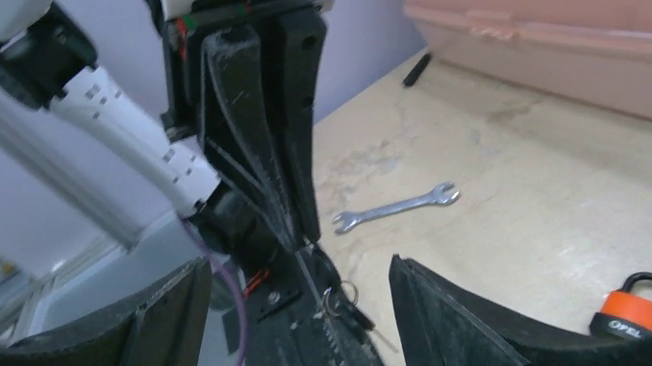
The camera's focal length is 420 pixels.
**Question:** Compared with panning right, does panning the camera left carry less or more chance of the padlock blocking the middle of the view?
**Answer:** Less

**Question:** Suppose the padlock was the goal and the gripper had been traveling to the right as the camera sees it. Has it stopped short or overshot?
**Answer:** Stopped short

